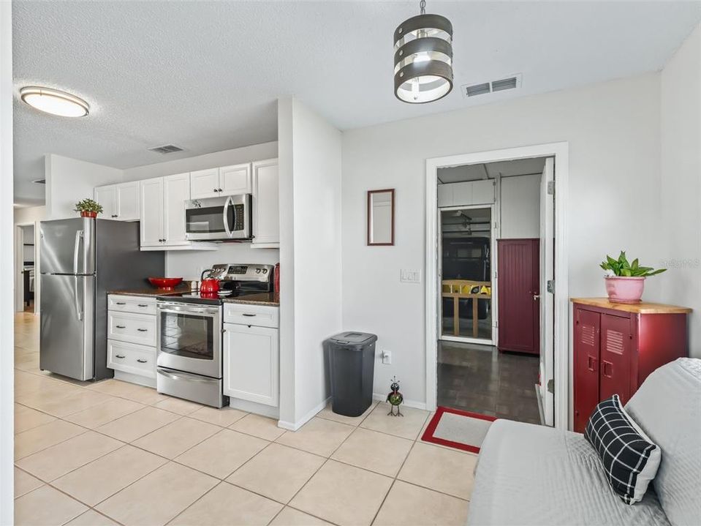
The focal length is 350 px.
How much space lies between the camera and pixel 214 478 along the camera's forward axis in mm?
2113

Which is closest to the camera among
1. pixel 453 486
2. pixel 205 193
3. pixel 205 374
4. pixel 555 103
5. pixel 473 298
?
pixel 453 486

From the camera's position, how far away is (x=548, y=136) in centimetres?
264

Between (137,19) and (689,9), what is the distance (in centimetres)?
285

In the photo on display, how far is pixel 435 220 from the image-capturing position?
3056mm

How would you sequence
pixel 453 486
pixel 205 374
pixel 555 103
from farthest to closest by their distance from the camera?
1. pixel 205 374
2. pixel 555 103
3. pixel 453 486

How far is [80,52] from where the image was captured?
2153 millimetres

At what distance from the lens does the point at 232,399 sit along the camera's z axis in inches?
123

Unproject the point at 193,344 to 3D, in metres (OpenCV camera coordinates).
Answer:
(-1.44, 0.74, 3.20)

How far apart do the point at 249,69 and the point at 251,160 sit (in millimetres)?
1630

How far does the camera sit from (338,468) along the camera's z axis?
2222 mm

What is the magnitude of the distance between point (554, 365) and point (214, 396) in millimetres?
2807

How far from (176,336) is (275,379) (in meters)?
1.16

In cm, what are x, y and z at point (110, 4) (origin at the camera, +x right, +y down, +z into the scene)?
(-120, -129, 175)

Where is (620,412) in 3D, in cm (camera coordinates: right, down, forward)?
(114, 63, 149)

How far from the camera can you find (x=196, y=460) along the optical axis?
2.30 m

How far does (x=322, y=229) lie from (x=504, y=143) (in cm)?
163

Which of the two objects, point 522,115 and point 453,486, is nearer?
point 453,486

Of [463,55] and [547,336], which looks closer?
[463,55]

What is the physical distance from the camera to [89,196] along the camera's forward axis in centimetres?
448

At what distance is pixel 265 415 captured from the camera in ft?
9.70

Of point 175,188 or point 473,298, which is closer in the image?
point 175,188

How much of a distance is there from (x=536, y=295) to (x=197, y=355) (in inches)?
149
